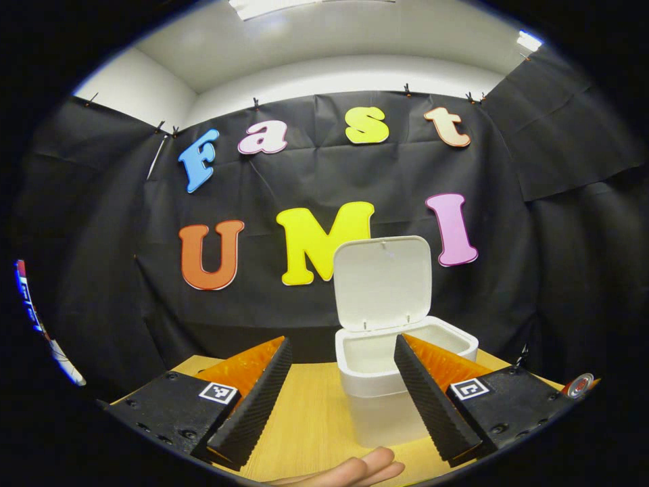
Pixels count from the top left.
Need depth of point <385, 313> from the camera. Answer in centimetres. 36.9 cm
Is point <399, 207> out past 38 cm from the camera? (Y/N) Y
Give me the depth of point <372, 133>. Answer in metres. 0.812 m
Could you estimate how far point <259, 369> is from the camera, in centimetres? 9.5 cm
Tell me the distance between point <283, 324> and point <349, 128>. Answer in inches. 36.2 in
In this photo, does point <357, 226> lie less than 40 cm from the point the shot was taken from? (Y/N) N
